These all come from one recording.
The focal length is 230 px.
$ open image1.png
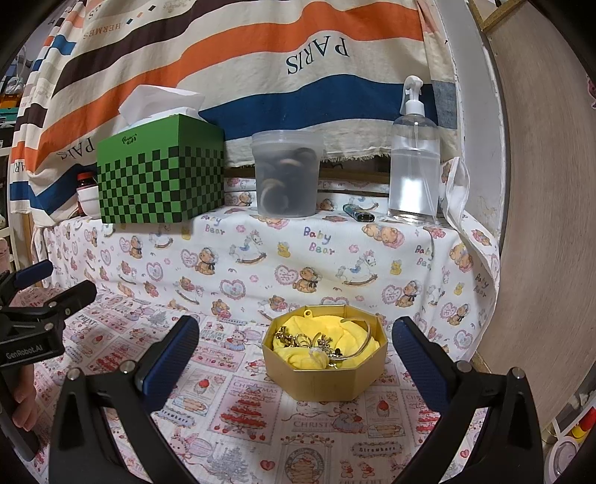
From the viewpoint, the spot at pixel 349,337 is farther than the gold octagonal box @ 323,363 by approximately 2 inches.
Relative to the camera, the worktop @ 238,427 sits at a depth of 6 inches.
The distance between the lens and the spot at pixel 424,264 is 10 inches.
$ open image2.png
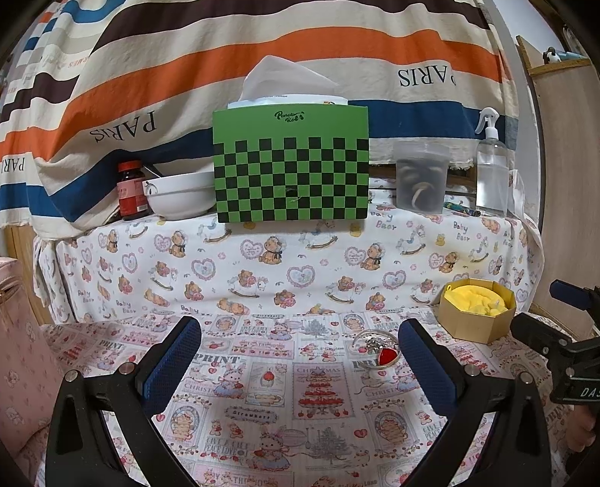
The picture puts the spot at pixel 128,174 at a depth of 12 inches.
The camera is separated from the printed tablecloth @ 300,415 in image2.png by 6 inches.
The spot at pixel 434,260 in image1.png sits 9 inches from the camera.
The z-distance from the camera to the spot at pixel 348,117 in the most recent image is 9 inches.
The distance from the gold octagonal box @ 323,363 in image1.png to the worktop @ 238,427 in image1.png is 4 inches.
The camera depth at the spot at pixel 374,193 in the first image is 13 inches.
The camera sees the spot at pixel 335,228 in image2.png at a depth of 11 inches.
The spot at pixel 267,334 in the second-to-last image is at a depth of 9 inches.
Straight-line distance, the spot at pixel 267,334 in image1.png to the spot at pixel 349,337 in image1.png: 4 inches.
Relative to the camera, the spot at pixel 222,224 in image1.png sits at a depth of 10 inches.
